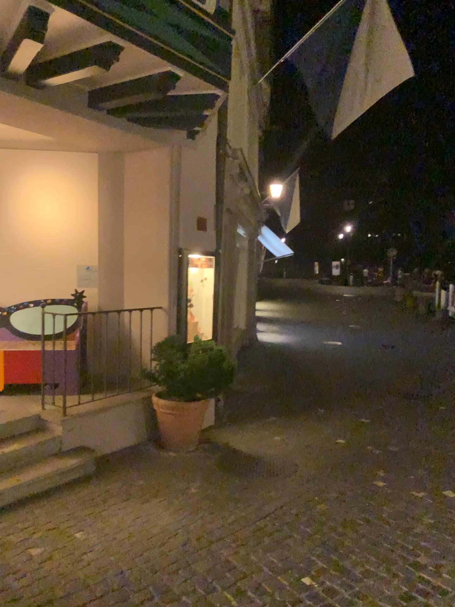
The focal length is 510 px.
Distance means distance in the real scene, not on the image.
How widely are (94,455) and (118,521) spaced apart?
1.08 meters

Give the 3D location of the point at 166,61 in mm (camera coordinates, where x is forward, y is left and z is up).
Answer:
(3543, 425, 1647)

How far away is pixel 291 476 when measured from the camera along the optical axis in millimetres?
4176

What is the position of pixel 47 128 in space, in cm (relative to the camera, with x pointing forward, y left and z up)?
(434, 154, 145)

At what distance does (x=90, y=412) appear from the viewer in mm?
4480

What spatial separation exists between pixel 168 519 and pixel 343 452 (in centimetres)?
205

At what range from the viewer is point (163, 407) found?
4.63 m

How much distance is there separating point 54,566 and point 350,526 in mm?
1858

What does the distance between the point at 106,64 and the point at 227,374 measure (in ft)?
9.12

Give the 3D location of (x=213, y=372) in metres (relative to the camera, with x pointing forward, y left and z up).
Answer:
(4.64, 0.12, -0.69)

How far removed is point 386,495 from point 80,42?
12.5ft

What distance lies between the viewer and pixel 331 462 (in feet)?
14.8

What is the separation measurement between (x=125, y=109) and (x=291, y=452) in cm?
335

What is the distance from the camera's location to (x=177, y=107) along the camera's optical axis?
4.17 meters

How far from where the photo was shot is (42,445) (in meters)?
4.07

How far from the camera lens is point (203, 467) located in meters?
4.30

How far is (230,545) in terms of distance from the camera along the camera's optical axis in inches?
120

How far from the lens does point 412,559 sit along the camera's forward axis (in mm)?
2986
